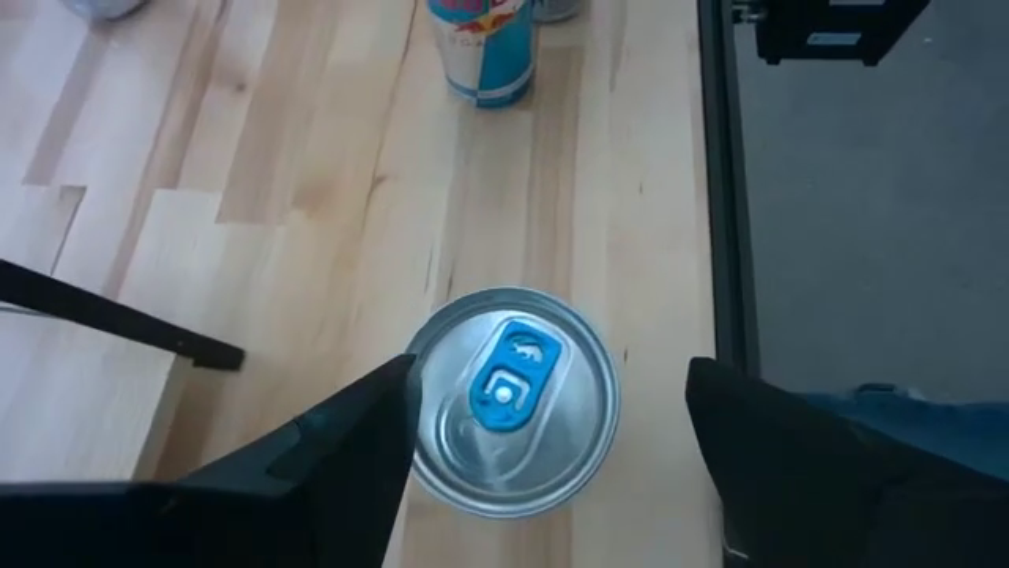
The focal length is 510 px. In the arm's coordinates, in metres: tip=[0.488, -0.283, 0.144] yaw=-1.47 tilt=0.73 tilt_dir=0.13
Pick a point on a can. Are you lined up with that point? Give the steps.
Can: at (513, 396)
Where the gripper would land if it went straight down: (555, 381)
Offset right in the picture ≈ -0.009 m
Offset up in the picture ≈ -0.004 m
Picture right, in the arm's axes = (cos(yaw), sin(yaw)) = (cos(-1.47), sin(-1.47)) = (0.101, -0.995)
Picture up, in the arm's axes = (-sin(yaw), cos(yaw)) = (0.995, 0.101)
Move = offset right · picture right + offset up · picture up = -0.009 · (0.101, -0.995) + (-0.004) · (0.995, 0.101) = (-0.005, 0.009) m
Target = tip + move = (0.488, -0.283) + (-0.005, 0.009) = (0.483, -0.274) m
Length of the move = √((-0.005)² + 0.009²) = 0.010 m
Lined up (within 0.02 m)? 0.010 < 0.02, so yes
